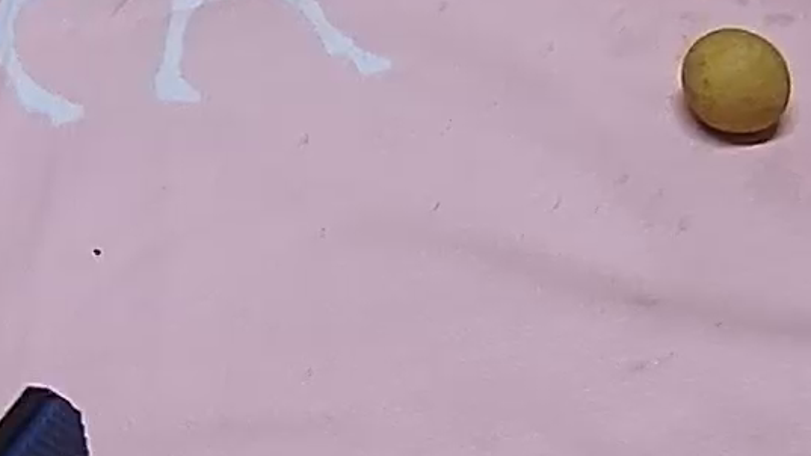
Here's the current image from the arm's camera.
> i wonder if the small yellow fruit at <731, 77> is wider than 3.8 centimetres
no
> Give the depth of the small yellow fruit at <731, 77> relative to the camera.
8.2 inches
